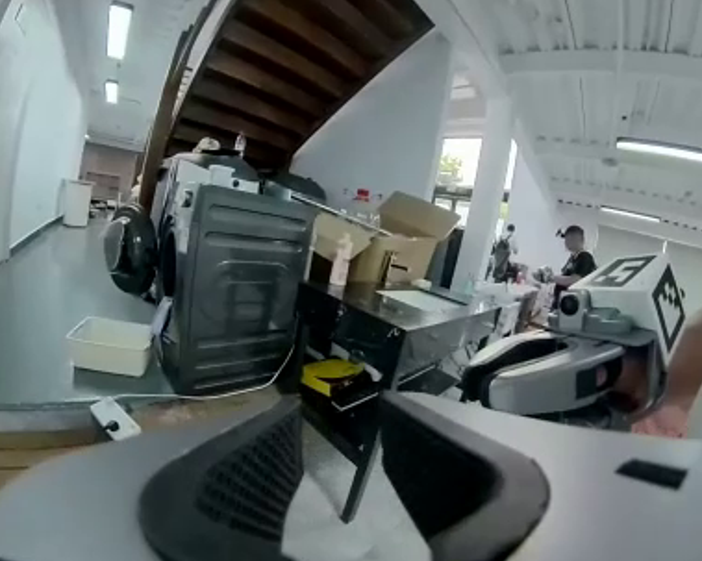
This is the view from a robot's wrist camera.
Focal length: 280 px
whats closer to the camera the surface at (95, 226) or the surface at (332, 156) the surface at (332, 156)
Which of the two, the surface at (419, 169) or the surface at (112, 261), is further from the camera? the surface at (419, 169)
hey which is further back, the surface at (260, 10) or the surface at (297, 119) the surface at (297, 119)
